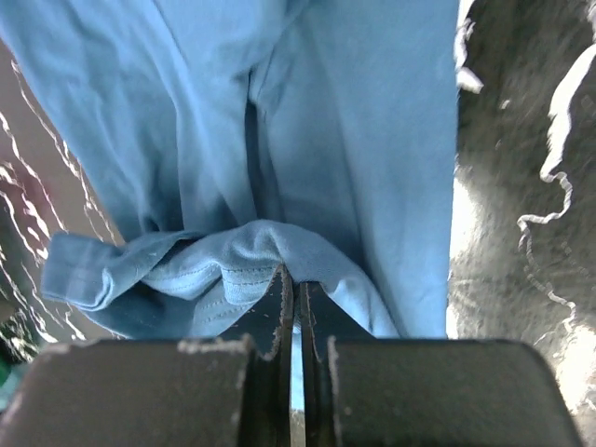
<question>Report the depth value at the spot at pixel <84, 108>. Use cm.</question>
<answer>Approx. 19.3 cm.</answer>
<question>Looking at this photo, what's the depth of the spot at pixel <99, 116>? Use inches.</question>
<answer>Approx. 7.6 in.</answer>
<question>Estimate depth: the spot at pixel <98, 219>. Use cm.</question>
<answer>Approx. 26.0 cm.</answer>
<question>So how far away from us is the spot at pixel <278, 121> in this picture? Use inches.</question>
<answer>Approx. 6.5 in.</answer>
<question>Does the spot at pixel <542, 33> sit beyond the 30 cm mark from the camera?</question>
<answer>No.</answer>
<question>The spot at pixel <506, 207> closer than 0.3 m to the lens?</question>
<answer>Yes.</answer>
